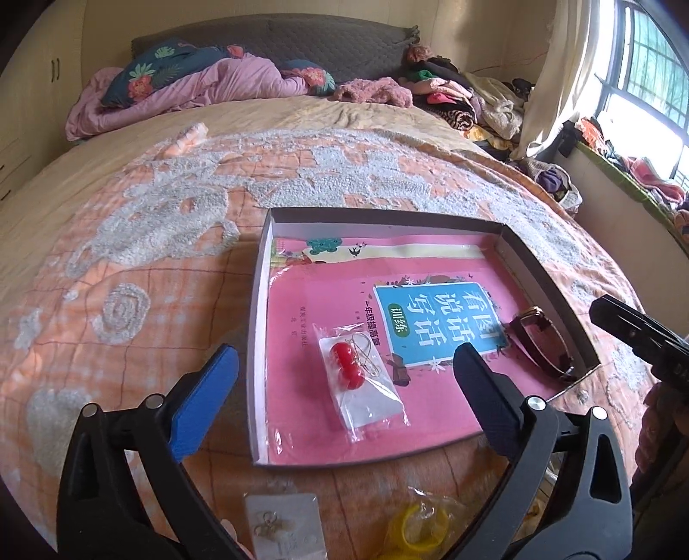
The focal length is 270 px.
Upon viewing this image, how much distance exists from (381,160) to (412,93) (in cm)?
133.7

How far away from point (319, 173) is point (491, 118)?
4.873 feet

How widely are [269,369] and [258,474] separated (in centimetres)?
7.5

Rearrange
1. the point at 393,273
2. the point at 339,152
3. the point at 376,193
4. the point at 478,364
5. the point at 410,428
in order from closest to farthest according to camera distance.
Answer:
the point at 478,364
the point at 410,428
the point at 393,273
the point at 376,193
the point at 339,152

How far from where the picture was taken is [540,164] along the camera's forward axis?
3.861ft

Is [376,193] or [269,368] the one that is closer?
[269,368]

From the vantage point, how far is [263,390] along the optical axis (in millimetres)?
155

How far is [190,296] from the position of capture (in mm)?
202

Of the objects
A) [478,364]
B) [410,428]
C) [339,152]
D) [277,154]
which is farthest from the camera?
[339,152]

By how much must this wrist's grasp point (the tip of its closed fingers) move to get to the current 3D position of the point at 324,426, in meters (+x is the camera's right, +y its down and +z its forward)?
(-0.012, 0.061, 0.017)

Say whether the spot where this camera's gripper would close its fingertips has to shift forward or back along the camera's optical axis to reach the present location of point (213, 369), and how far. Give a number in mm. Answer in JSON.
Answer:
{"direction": "back", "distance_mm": 46}

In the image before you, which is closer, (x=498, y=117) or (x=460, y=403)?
(x=460, y=403)

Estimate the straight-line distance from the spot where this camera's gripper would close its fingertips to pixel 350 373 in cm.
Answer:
3.9

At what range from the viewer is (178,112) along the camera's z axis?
0.876m

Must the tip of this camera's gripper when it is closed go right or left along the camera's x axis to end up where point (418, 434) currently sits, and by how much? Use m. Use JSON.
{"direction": "right", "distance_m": 0.050}

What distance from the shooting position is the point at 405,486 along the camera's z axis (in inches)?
4.82

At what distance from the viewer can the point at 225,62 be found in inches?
34.48

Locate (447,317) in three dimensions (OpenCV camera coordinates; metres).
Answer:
(0.092, 0.038, 0.220)

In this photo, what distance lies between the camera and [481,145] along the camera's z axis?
1343 millimetres

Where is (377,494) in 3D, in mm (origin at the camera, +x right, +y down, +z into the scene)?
(21, 132, 118)

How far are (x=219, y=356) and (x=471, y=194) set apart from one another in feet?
1.621

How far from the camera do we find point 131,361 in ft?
0.500

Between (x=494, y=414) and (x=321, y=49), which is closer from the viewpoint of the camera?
(x=494, y=414)

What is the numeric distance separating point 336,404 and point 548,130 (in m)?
1.862

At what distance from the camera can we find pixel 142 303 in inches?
7.39

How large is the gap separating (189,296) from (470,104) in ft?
5.675

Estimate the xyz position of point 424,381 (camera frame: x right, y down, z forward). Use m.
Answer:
(0.059, 0.078, 0.177)
